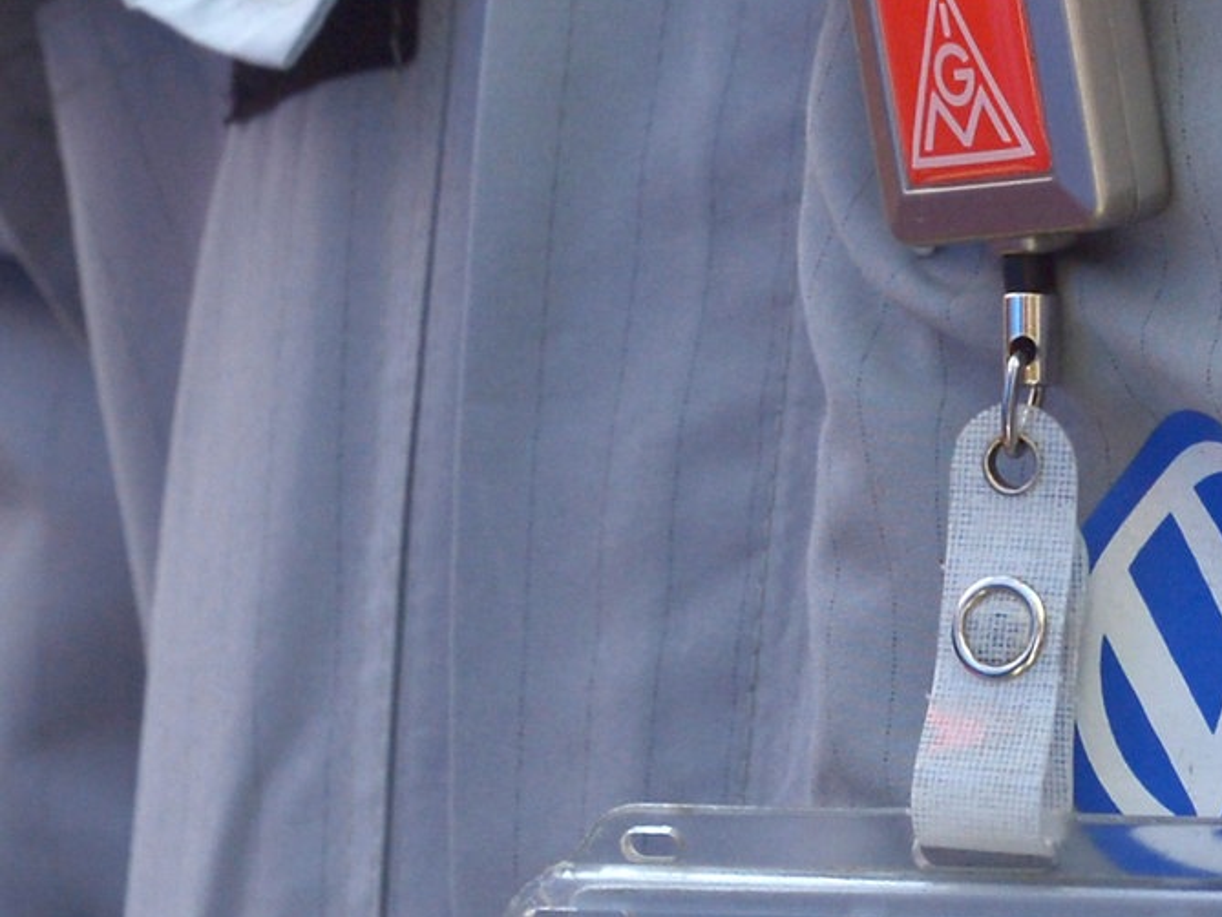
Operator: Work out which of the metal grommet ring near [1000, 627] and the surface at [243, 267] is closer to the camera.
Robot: the metal grommet ring near [1000, 627]
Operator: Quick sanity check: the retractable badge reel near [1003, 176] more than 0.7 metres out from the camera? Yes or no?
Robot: no
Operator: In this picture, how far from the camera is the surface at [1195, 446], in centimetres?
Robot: 36.1 centimetres
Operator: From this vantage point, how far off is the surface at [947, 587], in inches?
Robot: 14.5 inches
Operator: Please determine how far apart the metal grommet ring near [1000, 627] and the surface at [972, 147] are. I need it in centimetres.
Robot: 4.7 centimetres
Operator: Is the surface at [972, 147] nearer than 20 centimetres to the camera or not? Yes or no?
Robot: no
